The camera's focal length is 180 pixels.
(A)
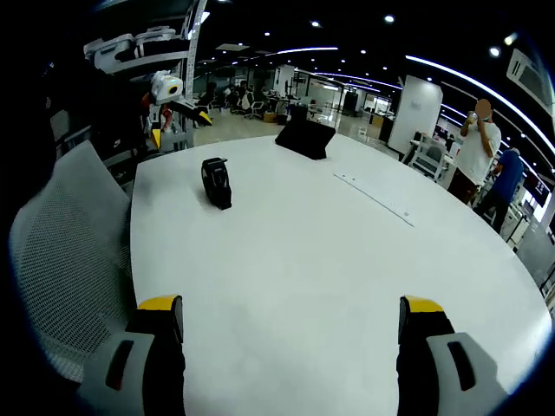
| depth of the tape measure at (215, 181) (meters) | 0.343 |
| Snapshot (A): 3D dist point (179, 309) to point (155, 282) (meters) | 0.183 |
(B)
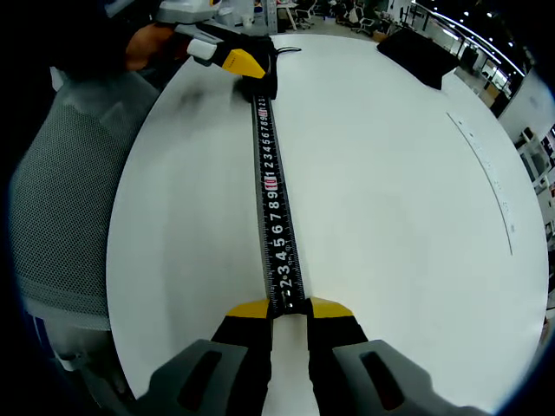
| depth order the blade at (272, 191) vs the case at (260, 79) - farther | case |
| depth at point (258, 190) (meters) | 0.149 |
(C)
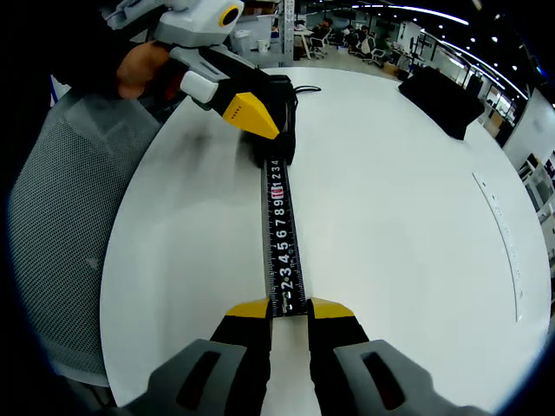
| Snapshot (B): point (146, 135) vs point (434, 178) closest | point (434, 178) |
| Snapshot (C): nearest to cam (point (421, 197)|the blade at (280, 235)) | blade at (280, 235) |
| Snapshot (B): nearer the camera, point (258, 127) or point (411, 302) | point (411, 302) |
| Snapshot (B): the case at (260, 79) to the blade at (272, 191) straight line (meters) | 0.153 |
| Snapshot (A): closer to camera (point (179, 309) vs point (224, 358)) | point (179, 309) |
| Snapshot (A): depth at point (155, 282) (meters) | 0.211 |
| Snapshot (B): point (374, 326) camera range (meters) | 0.113 |
